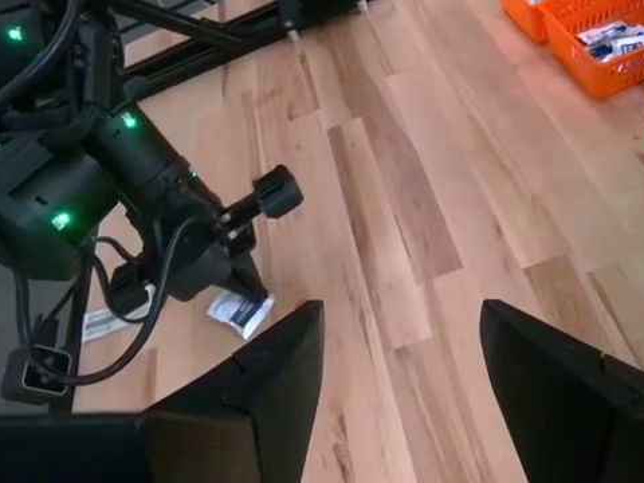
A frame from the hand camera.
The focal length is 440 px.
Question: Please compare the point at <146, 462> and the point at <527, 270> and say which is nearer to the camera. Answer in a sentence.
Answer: The point at <146, 462> and the point at <527, 270> differ in depth, and the closer of them is the point at <146, 462>.

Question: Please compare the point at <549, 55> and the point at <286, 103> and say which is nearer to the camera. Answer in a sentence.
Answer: The point at <549, 55> and the point at <286, 103> differ in depth, and the closer of them is the point at <549, 55>.

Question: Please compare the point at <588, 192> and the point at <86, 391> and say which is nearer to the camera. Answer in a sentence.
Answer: The point at <588, 192> and the point at <86, 391> differ in depth, and the closer of them is the point at <588, 192>.

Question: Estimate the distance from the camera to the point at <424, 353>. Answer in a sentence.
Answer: In camera coordinates, the point at <424, 353> has a depth of 34.5cm.

